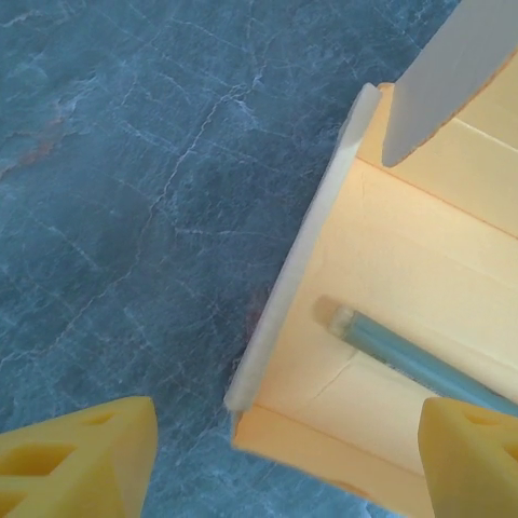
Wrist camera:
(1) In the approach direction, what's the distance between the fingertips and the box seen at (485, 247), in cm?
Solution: 8.4 centimetres
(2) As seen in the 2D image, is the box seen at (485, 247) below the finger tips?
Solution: no
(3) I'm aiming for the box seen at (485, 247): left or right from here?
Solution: right
